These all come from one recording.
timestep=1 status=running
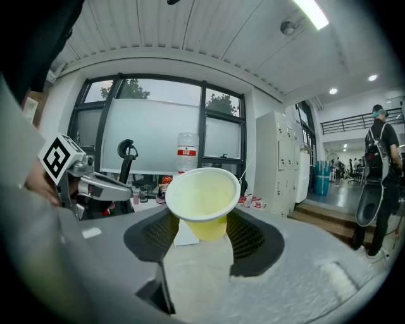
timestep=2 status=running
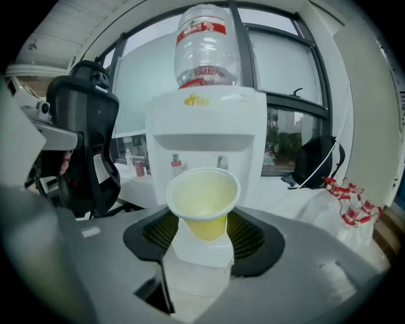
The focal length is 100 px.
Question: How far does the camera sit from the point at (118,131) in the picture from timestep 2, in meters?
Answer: 1.03 meters

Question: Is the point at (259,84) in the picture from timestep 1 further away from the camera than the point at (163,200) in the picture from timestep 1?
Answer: yes

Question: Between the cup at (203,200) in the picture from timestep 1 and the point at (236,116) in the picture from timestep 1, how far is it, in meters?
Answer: 2.09 meters

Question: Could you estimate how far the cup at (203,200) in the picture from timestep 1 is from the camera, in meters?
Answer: 0.11 meters

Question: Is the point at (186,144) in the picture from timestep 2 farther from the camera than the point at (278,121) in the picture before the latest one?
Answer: no

